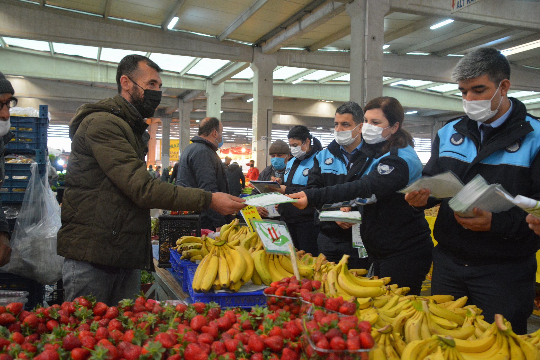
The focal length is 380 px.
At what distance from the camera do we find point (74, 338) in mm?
1206

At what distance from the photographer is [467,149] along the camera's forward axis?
1.88 metres

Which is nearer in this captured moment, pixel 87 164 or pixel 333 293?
pixel 333 293

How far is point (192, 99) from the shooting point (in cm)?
1880

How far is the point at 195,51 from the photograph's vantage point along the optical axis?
10.9 meters

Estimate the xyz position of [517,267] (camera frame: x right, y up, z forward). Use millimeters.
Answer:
(1131, -398, 1758)

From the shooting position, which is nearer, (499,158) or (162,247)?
(499,158)

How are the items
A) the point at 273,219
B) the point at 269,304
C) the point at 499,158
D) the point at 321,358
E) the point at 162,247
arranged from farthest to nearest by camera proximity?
the point at 273,219 → the point at 162,247 → the point at 499,158 → the point at 269,304 → the point at 321,358

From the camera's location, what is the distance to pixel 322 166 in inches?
124

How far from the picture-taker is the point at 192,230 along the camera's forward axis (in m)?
2.82

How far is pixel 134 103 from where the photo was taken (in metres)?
2.17

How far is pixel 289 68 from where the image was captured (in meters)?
14.7

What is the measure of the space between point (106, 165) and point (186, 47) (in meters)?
9.76

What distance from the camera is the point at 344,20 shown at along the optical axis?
930cm

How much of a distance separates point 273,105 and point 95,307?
19.4m

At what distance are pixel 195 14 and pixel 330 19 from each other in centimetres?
332

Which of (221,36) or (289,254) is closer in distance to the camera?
(289,254)

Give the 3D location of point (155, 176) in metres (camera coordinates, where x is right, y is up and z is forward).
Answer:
(-4.51, 0.15, 15.08)

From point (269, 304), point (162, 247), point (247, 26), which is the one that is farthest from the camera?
point (247, 26)

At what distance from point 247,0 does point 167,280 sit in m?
7.69

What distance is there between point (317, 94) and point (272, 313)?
16801mm

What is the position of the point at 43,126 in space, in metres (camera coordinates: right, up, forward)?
(-2.17, 0.51, 3.68)

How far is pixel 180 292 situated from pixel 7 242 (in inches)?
40.1
